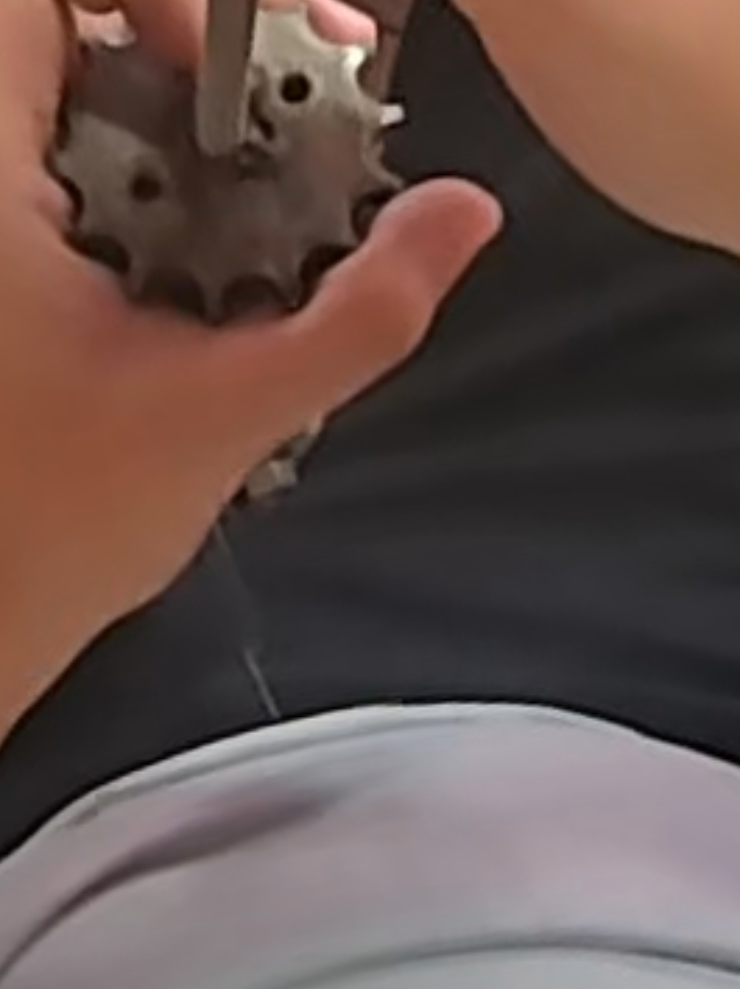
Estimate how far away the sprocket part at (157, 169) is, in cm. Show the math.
Edge pixels: (49, 167), (388, 167)
Real size ~ 5.5 cm
Size in the image = 388 - 49 = 339 px
Focal length ~ 1900 px
Distance from the camera = focal length * real size / size in the image = 1900 * 5.5 / 339 = 30.8 cm
